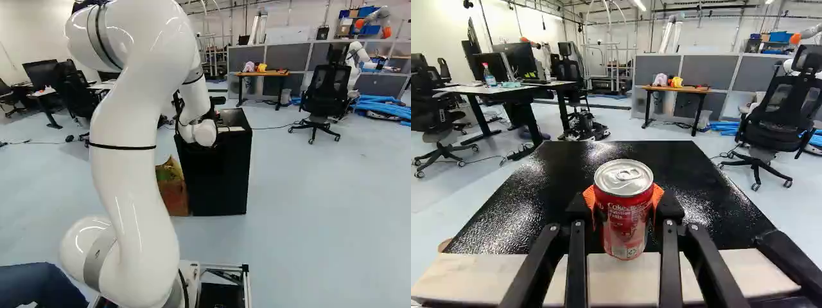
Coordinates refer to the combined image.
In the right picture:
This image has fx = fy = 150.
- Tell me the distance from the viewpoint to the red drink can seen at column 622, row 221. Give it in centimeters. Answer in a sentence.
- The camera is separated from the red drink can seen at column 622, row 221 by 13.8 cm.
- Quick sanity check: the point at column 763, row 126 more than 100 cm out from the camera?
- Yep
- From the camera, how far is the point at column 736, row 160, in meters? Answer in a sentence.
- The distance between the lens and the point at column 736, row 160 is 1.925 m.
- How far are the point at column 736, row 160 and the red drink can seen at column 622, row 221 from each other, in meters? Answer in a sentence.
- The distance of the point at column 736, row 160 from the red drink can seen at column 622, row 221 is about 2.298 m.
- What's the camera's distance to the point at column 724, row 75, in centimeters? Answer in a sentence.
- In this image, the depth of the point at column 724, row 75 is roughly 249.8 cm.
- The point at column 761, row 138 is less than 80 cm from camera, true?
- Nope
